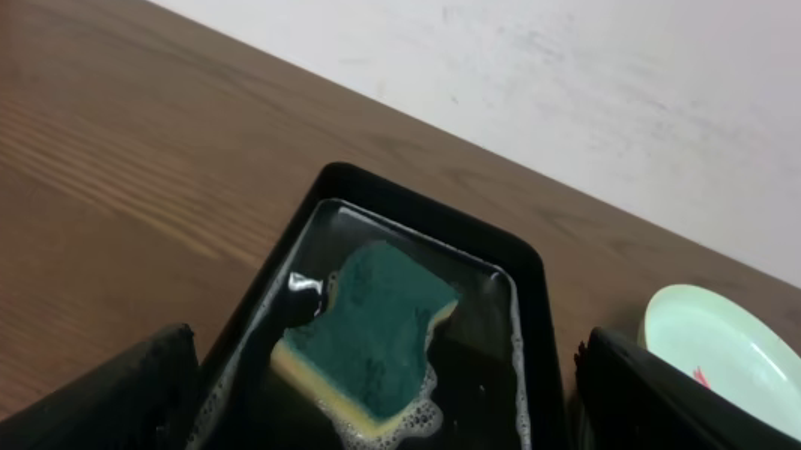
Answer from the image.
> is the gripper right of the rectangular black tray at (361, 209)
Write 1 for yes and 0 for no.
1
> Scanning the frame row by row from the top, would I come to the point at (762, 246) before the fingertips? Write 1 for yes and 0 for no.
1
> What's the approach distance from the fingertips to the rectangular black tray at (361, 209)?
about 26.6cm
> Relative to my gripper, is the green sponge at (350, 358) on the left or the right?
left
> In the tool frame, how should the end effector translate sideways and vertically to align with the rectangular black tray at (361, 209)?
2.2cm left, 11.9cm down
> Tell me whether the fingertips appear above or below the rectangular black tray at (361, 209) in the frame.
below
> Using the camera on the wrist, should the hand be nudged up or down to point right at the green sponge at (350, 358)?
down
